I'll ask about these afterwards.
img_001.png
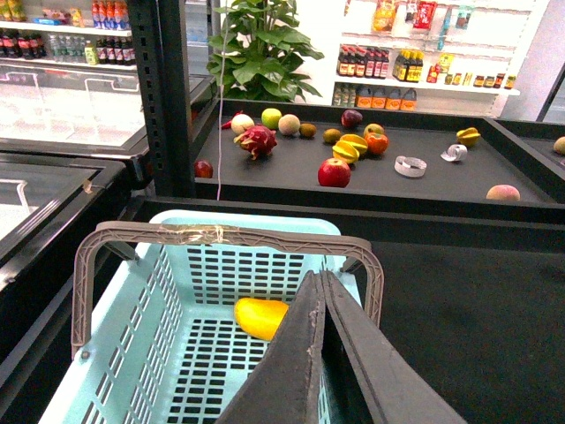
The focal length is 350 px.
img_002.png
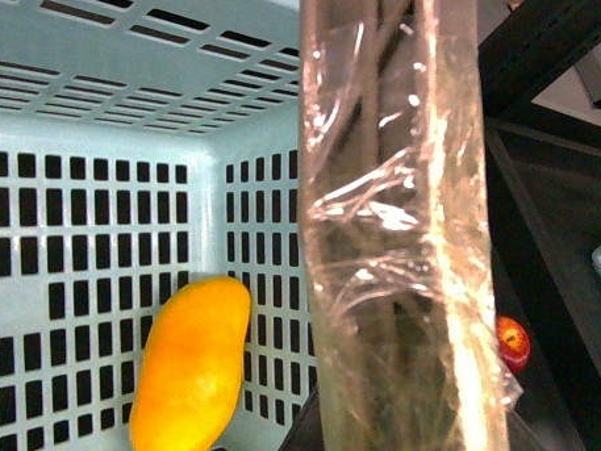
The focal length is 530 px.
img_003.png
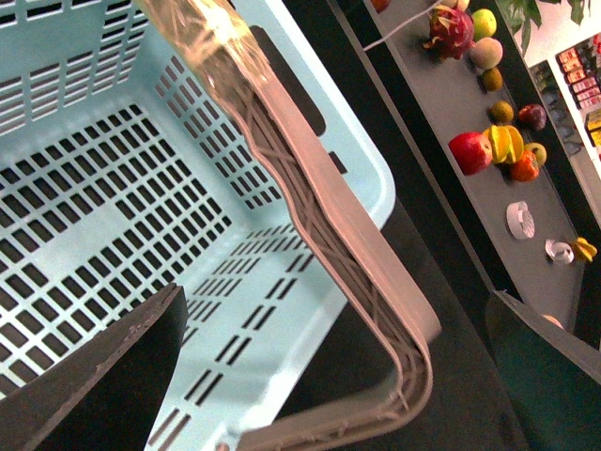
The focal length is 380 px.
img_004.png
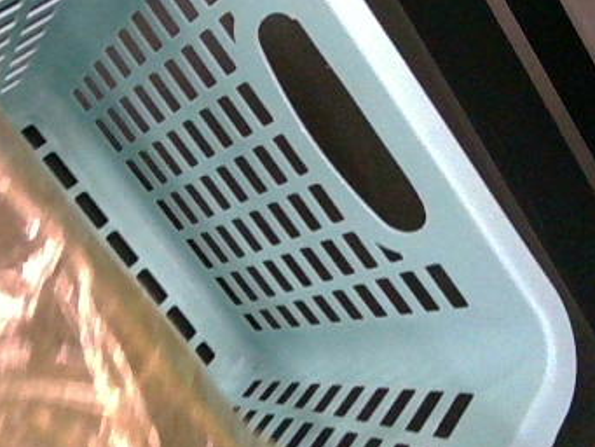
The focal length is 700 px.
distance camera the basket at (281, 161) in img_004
318 mm

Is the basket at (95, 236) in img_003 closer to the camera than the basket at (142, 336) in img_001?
yes

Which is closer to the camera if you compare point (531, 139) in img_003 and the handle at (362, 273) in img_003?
the handle at (362, 273) in img_003

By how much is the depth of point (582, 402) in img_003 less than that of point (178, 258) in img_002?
289 mm

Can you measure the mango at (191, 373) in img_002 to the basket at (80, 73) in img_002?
169 mm

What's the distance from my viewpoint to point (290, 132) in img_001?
1378 mm

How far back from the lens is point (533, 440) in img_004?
279 mm

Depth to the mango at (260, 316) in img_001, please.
572 mm

